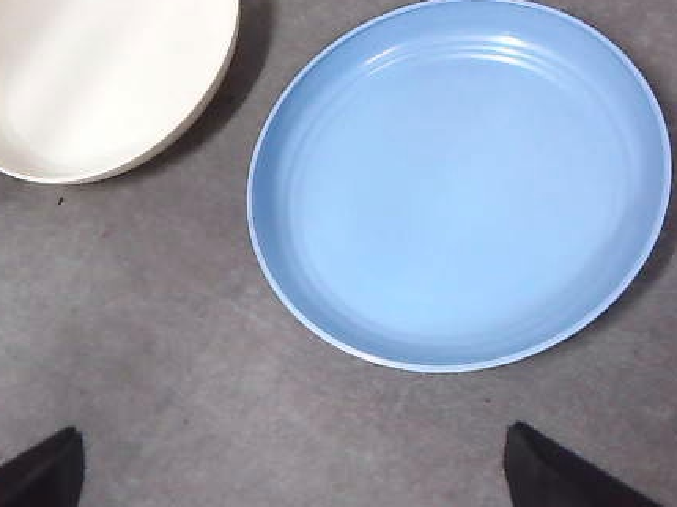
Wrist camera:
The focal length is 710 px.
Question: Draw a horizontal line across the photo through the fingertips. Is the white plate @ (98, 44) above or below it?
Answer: Above

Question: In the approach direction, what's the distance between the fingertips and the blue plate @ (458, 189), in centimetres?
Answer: Roughly 24.8 centimetres

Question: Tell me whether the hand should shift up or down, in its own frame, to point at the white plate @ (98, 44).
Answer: Up

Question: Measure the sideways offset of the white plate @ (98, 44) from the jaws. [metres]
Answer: 0.128 metres left

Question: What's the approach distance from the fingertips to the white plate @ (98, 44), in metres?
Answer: Roughly 0.384 metres

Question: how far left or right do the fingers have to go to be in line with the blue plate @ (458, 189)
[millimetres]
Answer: 83 millimetres right

